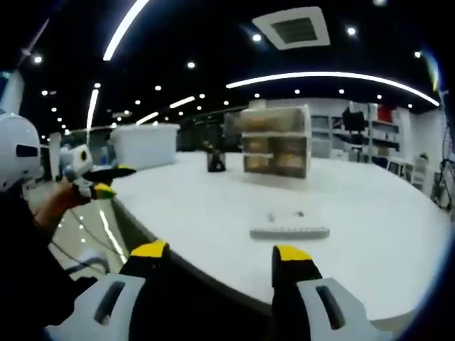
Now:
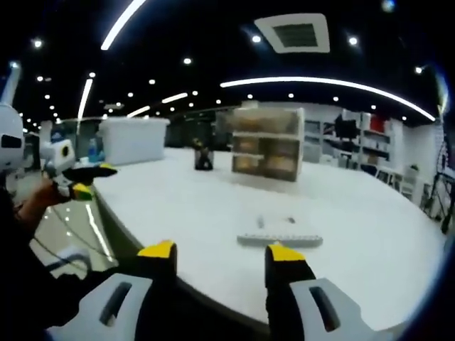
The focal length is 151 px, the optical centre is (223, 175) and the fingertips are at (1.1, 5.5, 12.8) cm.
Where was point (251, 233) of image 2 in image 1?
[261, 227]
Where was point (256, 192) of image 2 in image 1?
[267, 190]
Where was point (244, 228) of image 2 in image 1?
[254, 223]
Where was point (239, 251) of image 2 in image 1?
[251, 244]
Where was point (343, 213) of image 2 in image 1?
[351, 206]
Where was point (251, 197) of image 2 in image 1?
[262, 195]
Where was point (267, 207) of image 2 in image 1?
[277, 203]
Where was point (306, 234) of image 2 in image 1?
[314, 226]
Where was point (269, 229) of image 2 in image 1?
[278, 223]
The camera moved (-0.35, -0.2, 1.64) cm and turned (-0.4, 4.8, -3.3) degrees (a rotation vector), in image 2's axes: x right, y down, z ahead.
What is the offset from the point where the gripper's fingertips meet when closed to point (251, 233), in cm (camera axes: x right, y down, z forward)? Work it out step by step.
In image 1: (261, 227)
Lens distortion: small
Without the rotation = (261, 227) rotated by (0.4, -4.8, 3.3) degrees = (245, 227)
Parallax in x = 245 - 251 = -6 px, too small to triangulate
Depth by eye: about 17.4 cm
Right of the camera: about 3.4 cm
Down from the camera: about 7.2 cm
Offset = (right, down, depth) - fingertips = (3.4, 7.2, 17.4) - (1.1, 5.5, 12.8) = (2.3, 1.7, 4.6) cm
Between the fingers? no
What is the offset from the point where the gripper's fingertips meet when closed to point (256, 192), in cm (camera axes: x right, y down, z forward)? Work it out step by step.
In image 1: (267, 190)
Lens distortion: small
Without the rotation = (267, 190) rotated by (0.4, -4.8, 3.3) degrees = (253, 191)
Parallax in x = 253 - 256 = -3 px, too small to triangulate
Depth by eye: about 35.4 cm
Right of the camera: about 7.8 cm
Down from the camera: about 4.2 cm
Offset = (right, down, depth) - fingertips = (7.8, 4.2, 35.4) - (1.1, 5.5, 12.8) = (6.7, -1.3, 22.6) cm
Between the fingers? no
